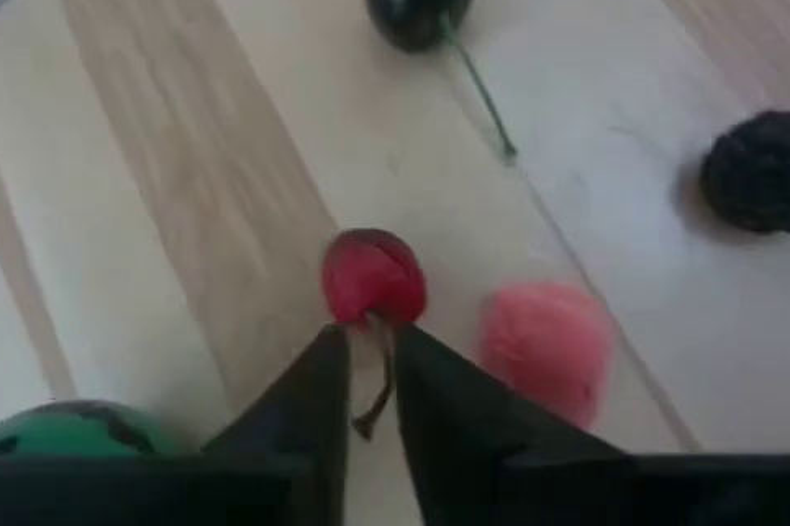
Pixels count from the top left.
Prompt: If this photo were flipped left-to-right, would the dark berry appear to the right or left of the small red cherry at pixel <371, 276>?
Response: left

Prompt: Would the dark berry have to move leftward in the picture to reach its centre?
Response: yes

